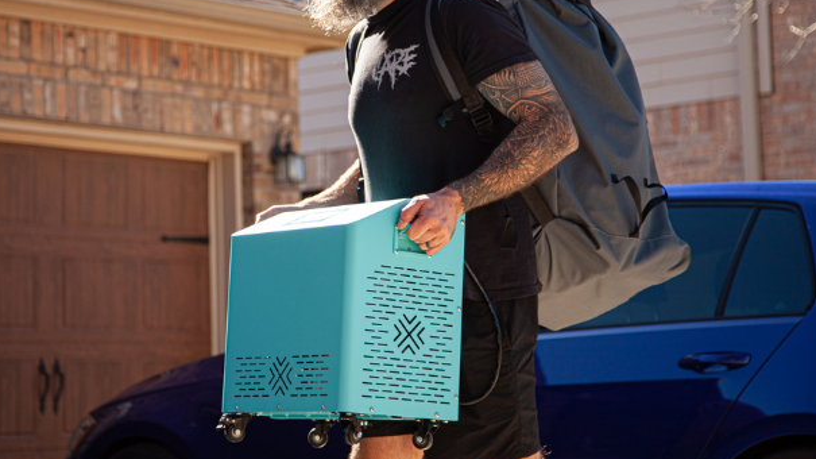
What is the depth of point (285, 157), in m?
9.766
